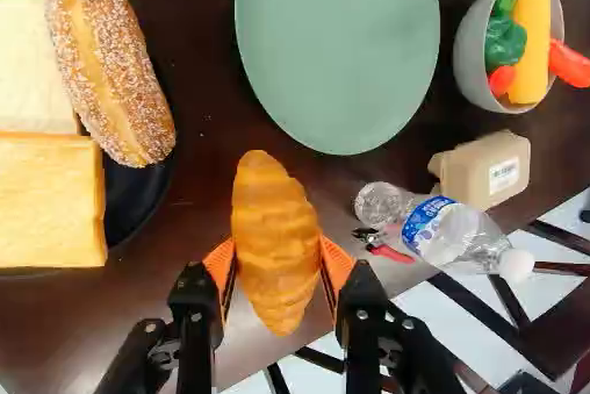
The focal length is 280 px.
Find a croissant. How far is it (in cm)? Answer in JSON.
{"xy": [278, 242], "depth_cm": 16.9}
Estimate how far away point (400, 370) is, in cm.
11.7
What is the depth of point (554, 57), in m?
0.342
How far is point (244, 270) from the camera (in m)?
0.177
